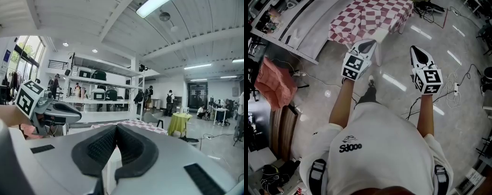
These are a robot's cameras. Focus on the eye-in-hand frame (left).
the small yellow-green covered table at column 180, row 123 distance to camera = 1.61 m
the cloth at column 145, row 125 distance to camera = 1.05 m
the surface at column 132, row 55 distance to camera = 2.40 m
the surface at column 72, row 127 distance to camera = 1.63 m
